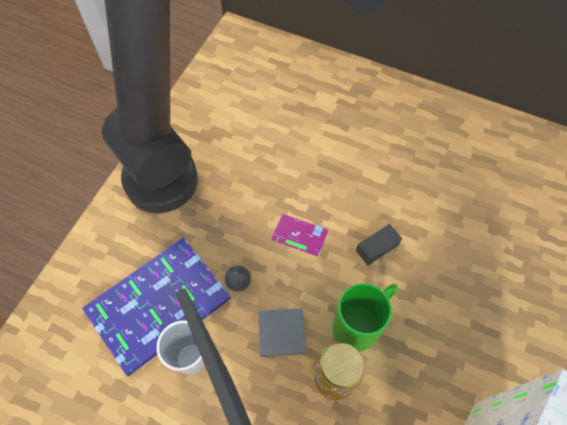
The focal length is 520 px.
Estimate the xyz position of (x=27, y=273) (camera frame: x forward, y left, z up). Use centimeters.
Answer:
(176.1, 86.2, -20.5)

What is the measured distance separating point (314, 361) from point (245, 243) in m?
0.226

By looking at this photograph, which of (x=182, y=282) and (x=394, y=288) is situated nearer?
(x=394, y=288)

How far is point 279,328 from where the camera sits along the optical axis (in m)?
0.816

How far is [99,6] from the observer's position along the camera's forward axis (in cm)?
184.4

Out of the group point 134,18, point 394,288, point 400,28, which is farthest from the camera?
point 400,28

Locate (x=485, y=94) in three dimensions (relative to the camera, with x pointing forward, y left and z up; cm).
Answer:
(102.0, -39.4, 23.1)

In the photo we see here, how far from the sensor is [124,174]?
910 millimetres

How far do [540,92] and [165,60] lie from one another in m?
0.687

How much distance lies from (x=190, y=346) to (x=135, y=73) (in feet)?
1.352

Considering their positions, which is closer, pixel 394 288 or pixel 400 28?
pixel 394 288

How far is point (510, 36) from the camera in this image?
2.922ft

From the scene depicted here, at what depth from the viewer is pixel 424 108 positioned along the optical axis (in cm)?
101.9

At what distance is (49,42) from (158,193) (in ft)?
5.595

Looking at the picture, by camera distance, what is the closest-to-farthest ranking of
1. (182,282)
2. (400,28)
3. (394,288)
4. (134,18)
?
(134,18) < (394,288) < (182,282) < (400,28)

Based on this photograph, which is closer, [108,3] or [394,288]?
[108,3]

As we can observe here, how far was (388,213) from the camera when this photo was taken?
36.03 inches

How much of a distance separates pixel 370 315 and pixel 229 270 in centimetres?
23.5

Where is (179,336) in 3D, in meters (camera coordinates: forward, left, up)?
(0.767, 0.153, -0.182)

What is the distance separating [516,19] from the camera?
2.819ft

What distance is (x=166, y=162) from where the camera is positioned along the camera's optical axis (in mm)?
813

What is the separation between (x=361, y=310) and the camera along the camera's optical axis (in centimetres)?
83.2

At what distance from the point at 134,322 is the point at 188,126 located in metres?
0.388
